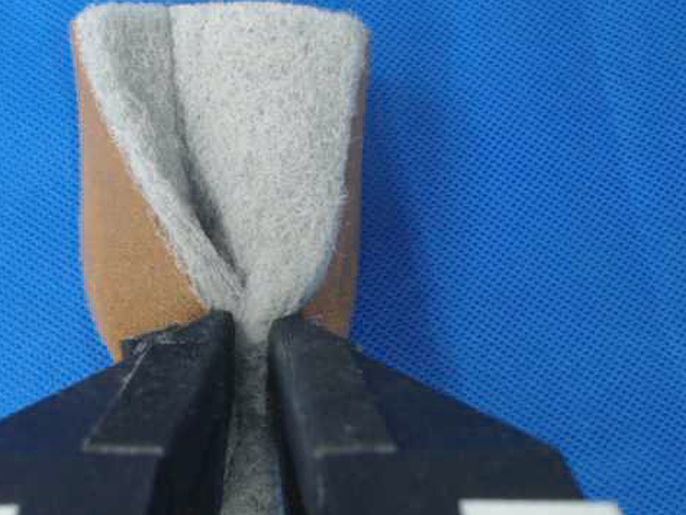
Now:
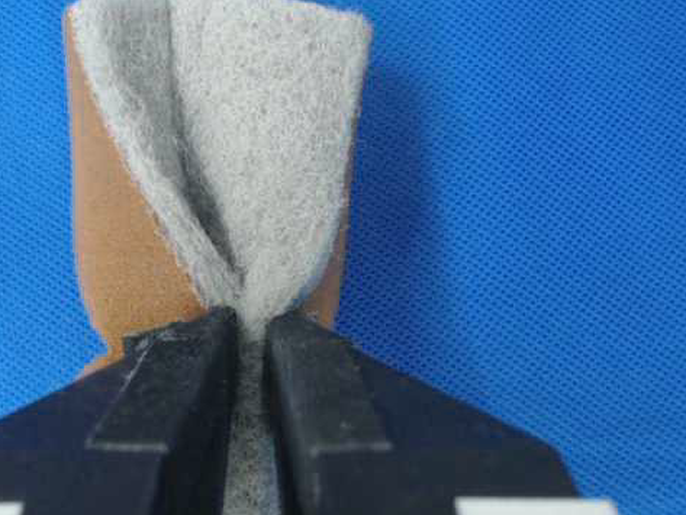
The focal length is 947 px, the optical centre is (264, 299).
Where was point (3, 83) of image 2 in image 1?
out of view
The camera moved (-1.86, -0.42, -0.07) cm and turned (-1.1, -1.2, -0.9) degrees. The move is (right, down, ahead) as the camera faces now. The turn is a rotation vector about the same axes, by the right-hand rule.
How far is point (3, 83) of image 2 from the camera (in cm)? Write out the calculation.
In image 1: out of view, so can't triangulate
Depth by eye ≈ 20.1 cm
